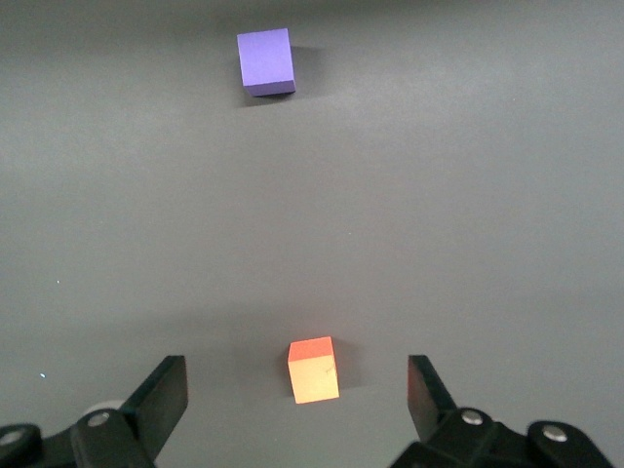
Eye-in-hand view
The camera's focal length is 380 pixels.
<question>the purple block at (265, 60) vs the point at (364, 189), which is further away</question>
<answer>The point at (364, 189)</answer>
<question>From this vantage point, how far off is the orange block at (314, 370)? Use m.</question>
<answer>About 0.506 m</answer>
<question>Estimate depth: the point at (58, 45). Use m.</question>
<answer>About 0.502 m</answer>
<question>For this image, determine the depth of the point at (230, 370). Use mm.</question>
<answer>About 569 mm</answer>
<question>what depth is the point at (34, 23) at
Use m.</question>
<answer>About 0.498 m</answer>
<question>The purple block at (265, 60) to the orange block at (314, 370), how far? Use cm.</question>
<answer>About 40.0 cm</answer>
